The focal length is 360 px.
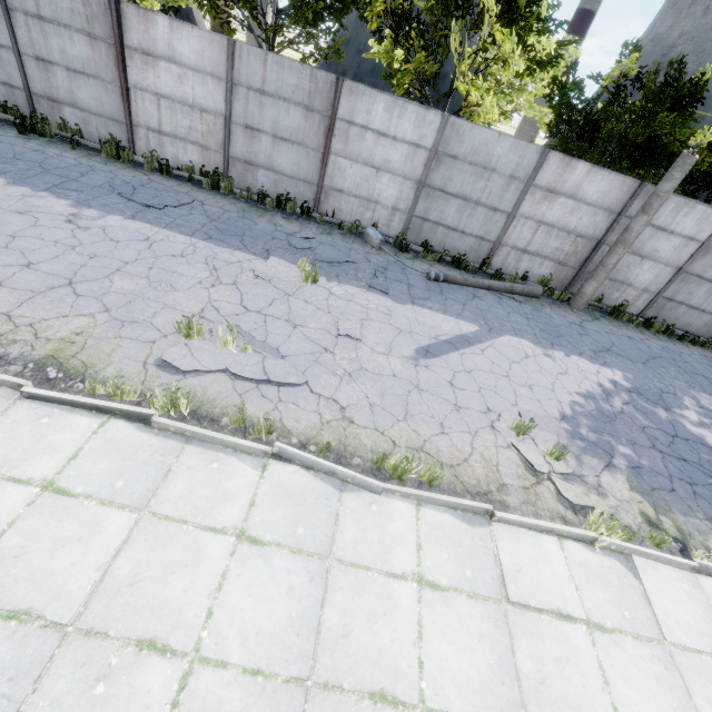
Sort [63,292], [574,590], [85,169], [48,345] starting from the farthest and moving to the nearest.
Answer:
[85,169], [63,292], [48,345], [574,590]

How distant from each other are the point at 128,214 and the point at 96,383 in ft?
19.0

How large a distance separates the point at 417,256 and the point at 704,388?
8694 millimetres

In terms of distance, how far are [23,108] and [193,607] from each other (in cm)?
1541

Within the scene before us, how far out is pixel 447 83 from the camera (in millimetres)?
58000

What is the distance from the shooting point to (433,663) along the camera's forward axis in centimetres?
335

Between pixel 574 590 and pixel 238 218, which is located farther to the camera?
pixel 238 218

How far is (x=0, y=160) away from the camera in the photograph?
877 centimetres

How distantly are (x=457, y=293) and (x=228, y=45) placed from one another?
29.7 feet

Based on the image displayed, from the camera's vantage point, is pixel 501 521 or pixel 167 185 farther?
pixel 167 185

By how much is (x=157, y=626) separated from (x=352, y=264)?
820cm

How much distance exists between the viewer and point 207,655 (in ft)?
9.76

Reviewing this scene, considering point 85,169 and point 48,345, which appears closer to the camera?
point 48,345

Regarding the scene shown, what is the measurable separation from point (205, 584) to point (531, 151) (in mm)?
12274

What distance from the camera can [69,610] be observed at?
2.94 m

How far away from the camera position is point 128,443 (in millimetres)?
4184

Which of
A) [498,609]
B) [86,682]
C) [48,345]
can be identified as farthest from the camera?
[48,345]

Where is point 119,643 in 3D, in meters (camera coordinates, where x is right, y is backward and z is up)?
(-1.92, -2.89, -2.34)

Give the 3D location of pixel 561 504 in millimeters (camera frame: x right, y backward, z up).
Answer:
(3016, -5230, -2182)

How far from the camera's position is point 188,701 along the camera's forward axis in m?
2.75

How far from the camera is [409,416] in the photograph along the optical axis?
578 cm

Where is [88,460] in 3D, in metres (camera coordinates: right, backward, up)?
(-2.95, -3.92, -1.15)

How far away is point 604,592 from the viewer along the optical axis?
436 centimetres
